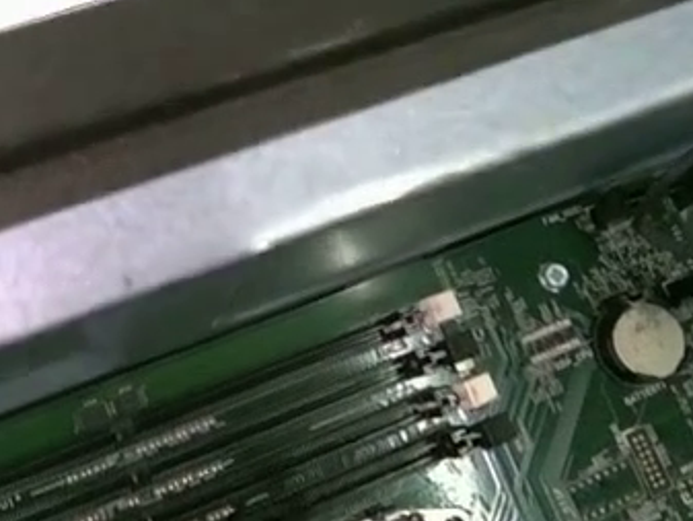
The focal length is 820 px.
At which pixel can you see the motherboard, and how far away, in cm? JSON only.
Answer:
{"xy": [638, 474], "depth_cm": 22.0}

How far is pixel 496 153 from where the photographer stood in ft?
0.187

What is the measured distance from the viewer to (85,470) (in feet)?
0.600

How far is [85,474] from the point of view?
183 millimetres

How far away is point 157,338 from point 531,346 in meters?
0.100

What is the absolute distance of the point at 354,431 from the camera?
201 mm

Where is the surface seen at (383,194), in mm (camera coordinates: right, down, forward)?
(2, -4, 55)

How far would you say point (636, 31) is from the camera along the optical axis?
62 mm

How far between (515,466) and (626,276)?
61mm

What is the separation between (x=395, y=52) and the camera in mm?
57

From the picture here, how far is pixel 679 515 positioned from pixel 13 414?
0.552 ft

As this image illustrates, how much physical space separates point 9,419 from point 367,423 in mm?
85

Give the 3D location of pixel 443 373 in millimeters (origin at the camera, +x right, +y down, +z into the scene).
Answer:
(22, 27, 200)

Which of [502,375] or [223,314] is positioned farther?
[502,375]

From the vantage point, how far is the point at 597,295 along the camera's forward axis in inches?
9.02

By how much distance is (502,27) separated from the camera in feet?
0.194

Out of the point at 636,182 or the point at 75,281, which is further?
the point at 636,182

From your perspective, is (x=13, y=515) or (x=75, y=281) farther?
(x=13, y=515)

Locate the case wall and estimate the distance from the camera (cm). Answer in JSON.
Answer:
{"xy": [188, 194], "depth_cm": 5.0}
